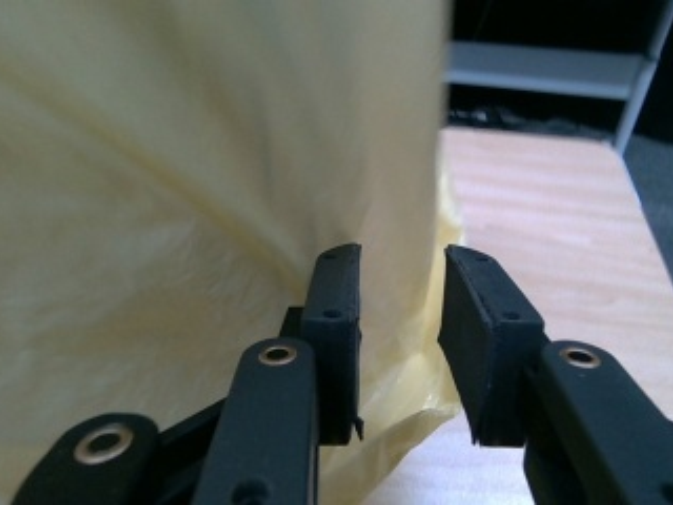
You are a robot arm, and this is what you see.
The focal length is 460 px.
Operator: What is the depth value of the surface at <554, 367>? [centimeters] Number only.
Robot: 6.4
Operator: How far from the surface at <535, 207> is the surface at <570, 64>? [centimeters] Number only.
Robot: 150.1
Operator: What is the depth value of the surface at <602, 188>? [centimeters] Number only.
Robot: 38.4
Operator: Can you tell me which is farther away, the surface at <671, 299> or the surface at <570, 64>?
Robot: surface at <570, 64>
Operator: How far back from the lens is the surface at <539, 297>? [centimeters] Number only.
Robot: 28.4
